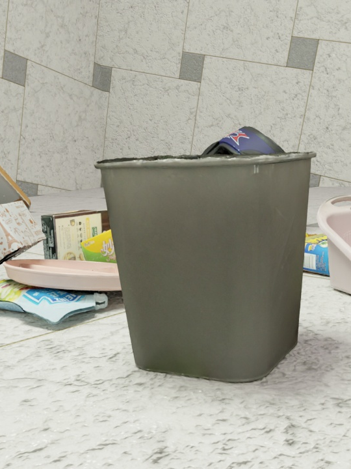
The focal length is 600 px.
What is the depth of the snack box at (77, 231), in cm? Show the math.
Endpoints: (41, 228), (110, 228)
Physical size ≈ 12.9 cm
Size in pixels = 110 - 41 = 69 px
Depth = focal length × physical size / size in pixels = 600 × 12.9 / 69 = 112.2 cm
